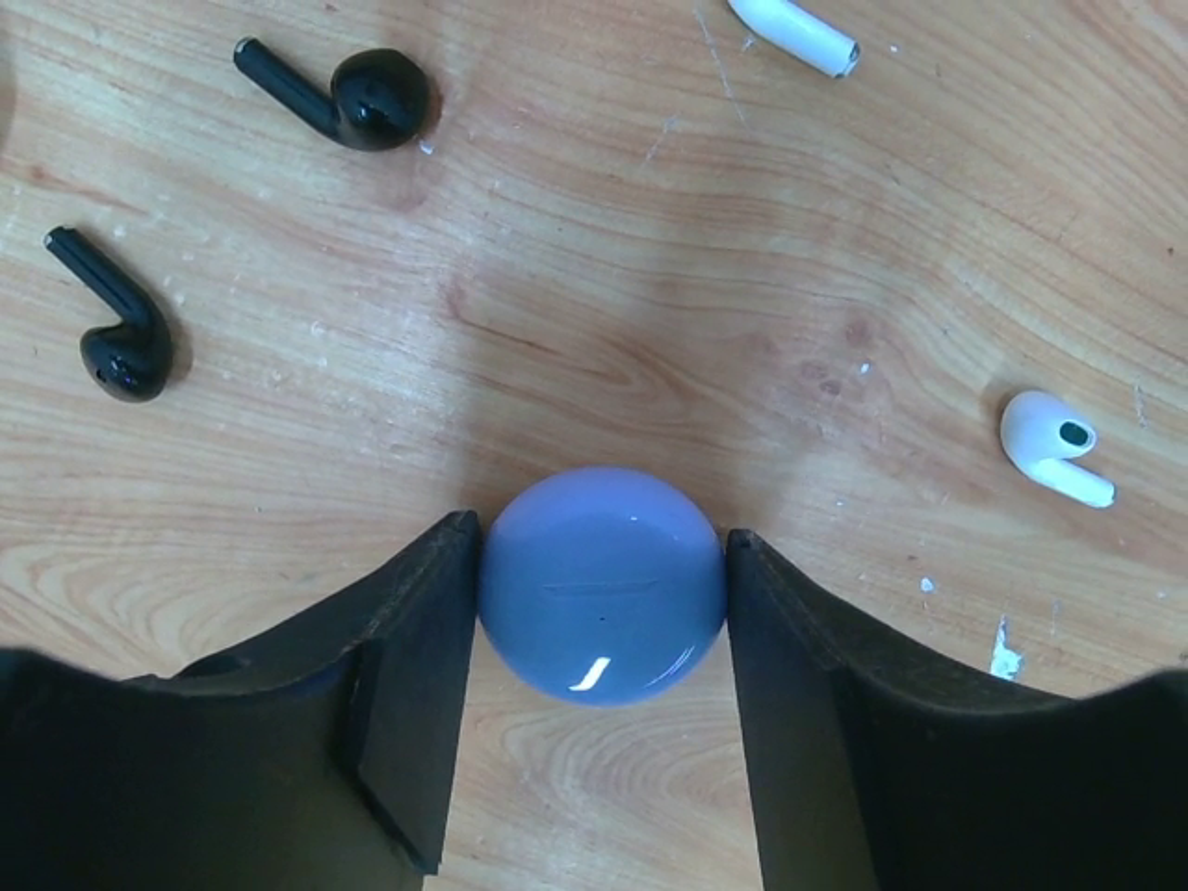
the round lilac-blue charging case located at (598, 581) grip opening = 4.7 cm.
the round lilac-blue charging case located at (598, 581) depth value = 13.3 cm.
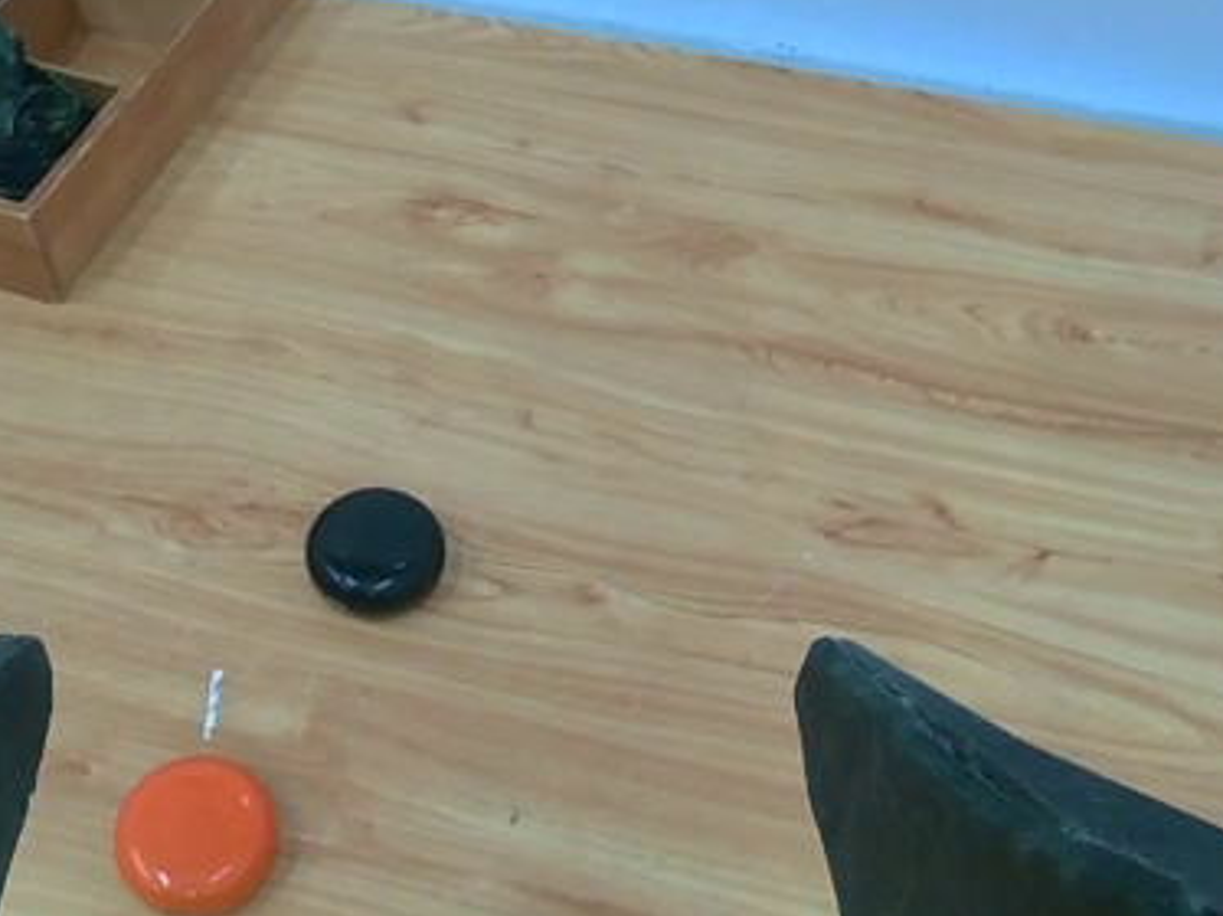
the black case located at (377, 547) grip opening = 4.9 cm.
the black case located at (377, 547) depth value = 44.4 cm.
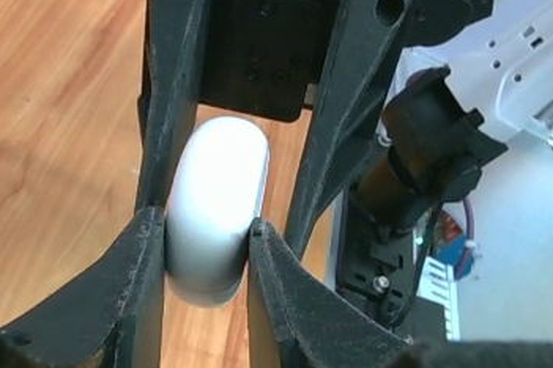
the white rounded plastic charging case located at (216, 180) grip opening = 2.0 cm.
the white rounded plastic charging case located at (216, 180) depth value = 14.1 cm.
